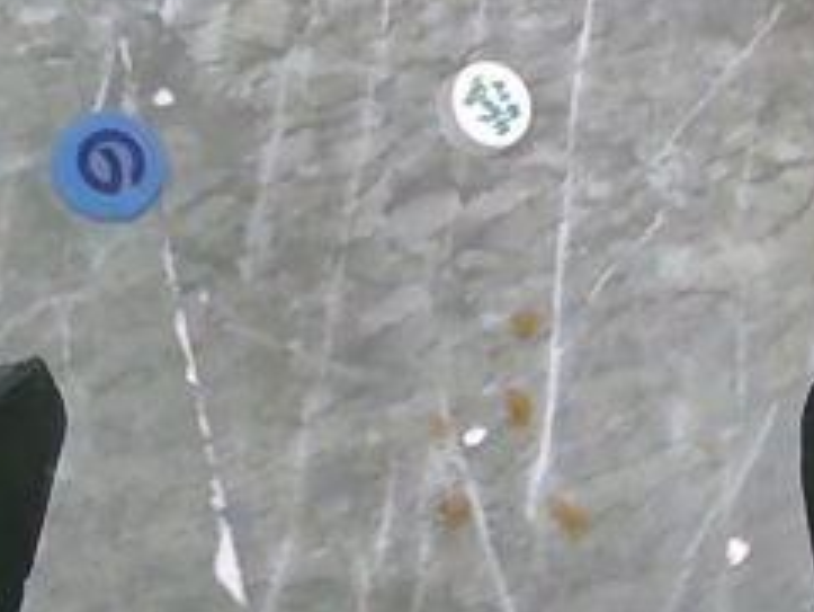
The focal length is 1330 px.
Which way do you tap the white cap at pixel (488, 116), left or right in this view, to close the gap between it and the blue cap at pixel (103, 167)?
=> Left
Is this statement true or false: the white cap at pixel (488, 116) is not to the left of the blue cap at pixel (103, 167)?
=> True
